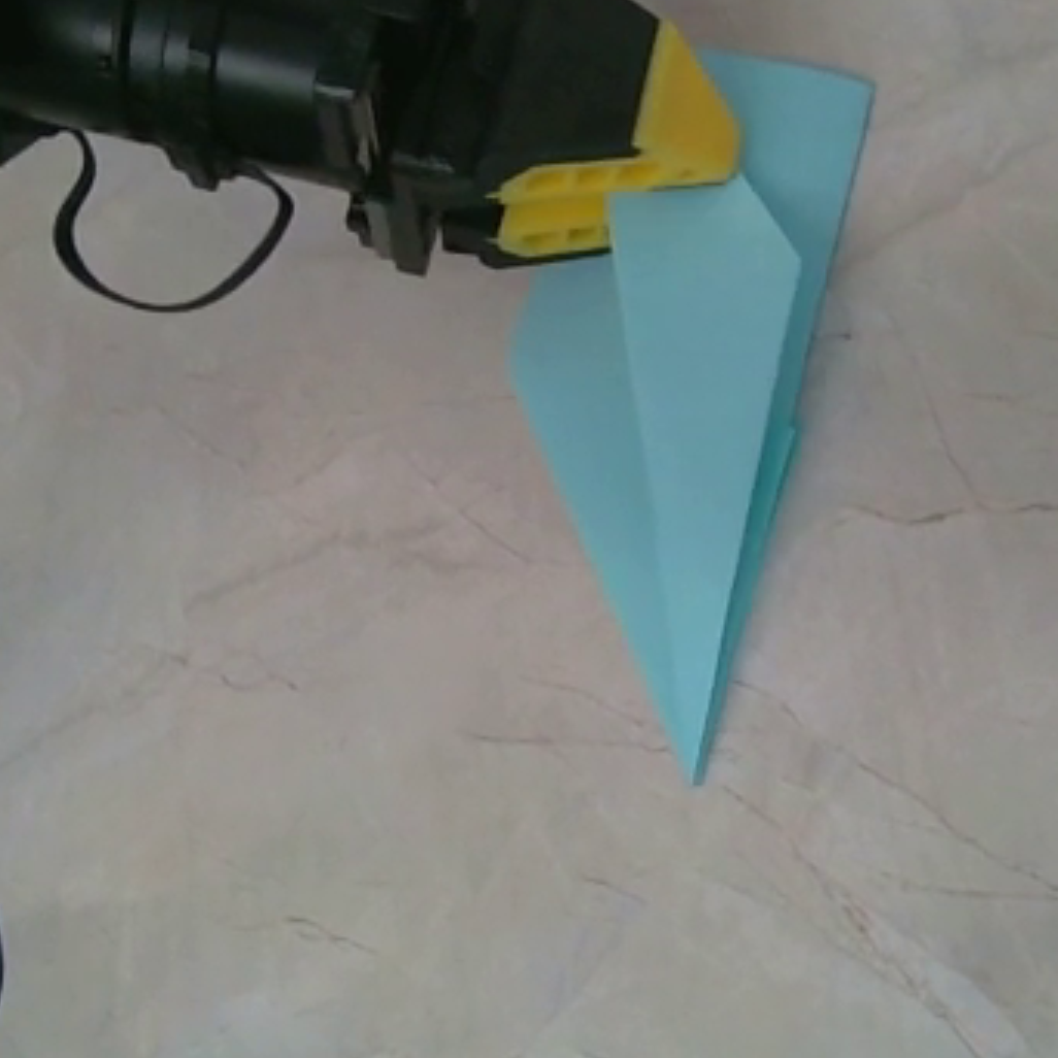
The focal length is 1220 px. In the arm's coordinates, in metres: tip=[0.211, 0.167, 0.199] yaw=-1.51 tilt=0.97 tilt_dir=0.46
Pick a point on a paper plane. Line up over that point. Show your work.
Paper plane: at (688, 440)
Where the gripper would land: (1047, 938)
Gap right in the picture ≈ -0.067 m
Gap up in the picture ≈ 0.118 m
Picture right, in the arm's axes = (cos(yaw), sin(yaw)) = (cos(-1.51), sin(-1.51)) = (0.061, -0.998)
Picture up, in the arm's axes = (-sin(yaw), cos(yaw)) = (0.998, 0.061)
Move = gap right × picture right + gap up × picture up = -0.067 × (0.061, -0.998) + 0.118 × (0.998, 0.061) = (0.114, 0.074) m
Target = tip + move = (0.211, 0.167) + (0.114, 0.074) = (0.325, 0.241) m
Distance to move = √(0.114² + 0.074²) = 0.136 m
Lined up to begin with (within 0.02 m)? 0.136 ≥ 0.02, so no
